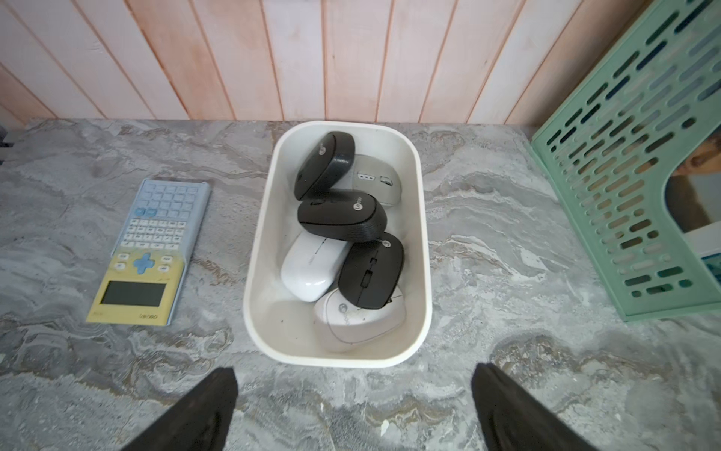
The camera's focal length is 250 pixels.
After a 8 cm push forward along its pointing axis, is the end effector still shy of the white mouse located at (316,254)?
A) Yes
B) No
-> A) Yes
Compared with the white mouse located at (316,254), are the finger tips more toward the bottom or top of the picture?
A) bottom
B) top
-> A) bottom
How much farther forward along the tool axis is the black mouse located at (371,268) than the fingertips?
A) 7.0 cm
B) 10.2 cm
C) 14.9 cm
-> C) 14.9 cm
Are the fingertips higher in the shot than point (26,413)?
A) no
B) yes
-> B) yes
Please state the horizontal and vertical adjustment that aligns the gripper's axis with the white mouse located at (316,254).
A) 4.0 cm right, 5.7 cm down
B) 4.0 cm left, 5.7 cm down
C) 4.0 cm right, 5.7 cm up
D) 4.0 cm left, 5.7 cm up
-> B) 4.0 cm left, 5.7 cm down
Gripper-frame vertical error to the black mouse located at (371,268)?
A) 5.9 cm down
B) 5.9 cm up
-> A) 5.9 cm down
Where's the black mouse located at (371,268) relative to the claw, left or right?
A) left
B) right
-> B) right
